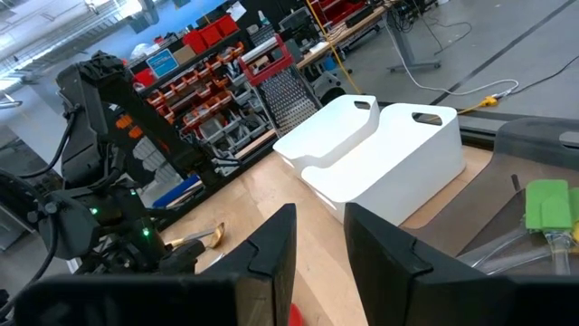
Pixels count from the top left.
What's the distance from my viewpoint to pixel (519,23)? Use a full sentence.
The depth of pixel (519,23) is 105.3 in.

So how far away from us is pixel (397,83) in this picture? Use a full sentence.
In camera coordinates, pixel (397,83) has a depth of 120.0 in.

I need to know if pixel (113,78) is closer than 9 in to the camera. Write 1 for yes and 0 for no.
0

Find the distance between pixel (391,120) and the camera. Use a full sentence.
The image puts pixel (391,120) at a depth of 18.1 in.

